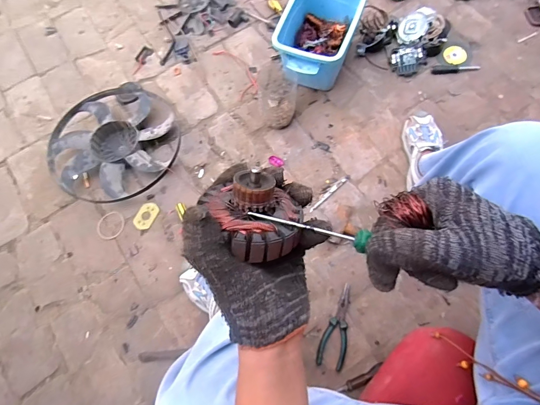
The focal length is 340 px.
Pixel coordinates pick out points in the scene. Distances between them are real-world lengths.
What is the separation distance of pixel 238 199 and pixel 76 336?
816 millimetres

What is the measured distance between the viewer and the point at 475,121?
0.894m

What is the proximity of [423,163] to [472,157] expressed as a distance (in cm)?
27.0

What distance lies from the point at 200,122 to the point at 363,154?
18.76 inches

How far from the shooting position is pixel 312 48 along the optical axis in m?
0.954

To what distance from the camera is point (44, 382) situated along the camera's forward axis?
825mm

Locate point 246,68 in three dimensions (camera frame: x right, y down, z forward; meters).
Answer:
(-0.067, -0.415, 1.051)

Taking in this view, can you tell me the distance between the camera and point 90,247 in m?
0.924

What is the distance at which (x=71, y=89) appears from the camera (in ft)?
3.610

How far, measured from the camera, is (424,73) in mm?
959

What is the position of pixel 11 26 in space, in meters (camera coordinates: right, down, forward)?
(-0.868, -0.598, 1.236)

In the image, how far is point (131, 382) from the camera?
807 mm

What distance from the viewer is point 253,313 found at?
9.04 inches

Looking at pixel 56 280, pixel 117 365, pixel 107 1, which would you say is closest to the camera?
pixel 117 365

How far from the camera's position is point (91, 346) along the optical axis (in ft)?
2.754

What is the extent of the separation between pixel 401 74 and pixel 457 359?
78.2 centimetres

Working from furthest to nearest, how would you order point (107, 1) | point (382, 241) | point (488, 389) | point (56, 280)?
1. point (107, 1)
2. point (56, 280)
3. point (488, 389)
4. point (382, 241)

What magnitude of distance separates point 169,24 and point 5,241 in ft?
2.625

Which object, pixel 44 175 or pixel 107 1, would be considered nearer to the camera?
pixel 44 175

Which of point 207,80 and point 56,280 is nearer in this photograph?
point 56,280

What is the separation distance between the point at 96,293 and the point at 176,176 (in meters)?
0.350

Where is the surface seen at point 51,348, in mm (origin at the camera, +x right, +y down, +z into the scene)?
(-505, 340, 848)

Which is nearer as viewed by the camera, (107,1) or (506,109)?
(506,109)
